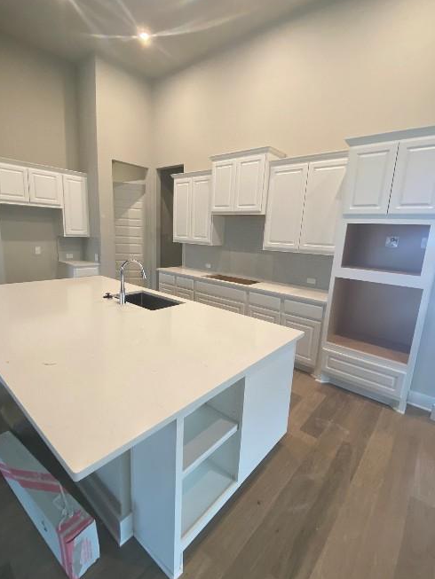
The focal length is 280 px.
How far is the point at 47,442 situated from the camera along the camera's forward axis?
71 cm

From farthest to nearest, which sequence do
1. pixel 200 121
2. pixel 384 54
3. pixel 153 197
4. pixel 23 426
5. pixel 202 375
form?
1. pixel 153 197
2. pixel 200 121
3. pixel 384 54
4. pixel 23 426
5. pixel 202 375

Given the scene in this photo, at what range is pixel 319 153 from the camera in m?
2.77

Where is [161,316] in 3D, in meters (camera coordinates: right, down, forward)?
(-0.37, 0.18, 1.78)

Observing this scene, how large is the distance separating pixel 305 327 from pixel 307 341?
14cm

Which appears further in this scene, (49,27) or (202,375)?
(49,27)

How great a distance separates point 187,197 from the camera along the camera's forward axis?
3.99m

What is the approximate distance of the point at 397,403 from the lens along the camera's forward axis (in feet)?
7.94

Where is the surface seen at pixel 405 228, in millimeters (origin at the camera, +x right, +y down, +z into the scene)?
(1648, -541, 2529)

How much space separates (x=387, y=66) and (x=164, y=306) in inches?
116

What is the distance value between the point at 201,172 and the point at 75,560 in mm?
3791

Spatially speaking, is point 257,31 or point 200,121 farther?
point 200,121

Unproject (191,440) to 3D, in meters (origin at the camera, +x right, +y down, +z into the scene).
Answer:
(-0.12, 0.67, 1.24)

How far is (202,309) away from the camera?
2.00 metres

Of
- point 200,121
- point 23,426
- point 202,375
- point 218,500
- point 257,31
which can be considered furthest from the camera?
point 200,121

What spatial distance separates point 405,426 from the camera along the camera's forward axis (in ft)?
7.20

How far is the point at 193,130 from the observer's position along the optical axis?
13.6 feet

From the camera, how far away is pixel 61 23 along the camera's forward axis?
10.8 feet

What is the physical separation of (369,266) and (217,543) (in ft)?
8.01

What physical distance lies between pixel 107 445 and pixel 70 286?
2107 mm

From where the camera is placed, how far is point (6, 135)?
372 centimetres

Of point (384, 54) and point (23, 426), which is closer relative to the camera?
point (23, 426)

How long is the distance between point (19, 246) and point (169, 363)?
13.2 ft
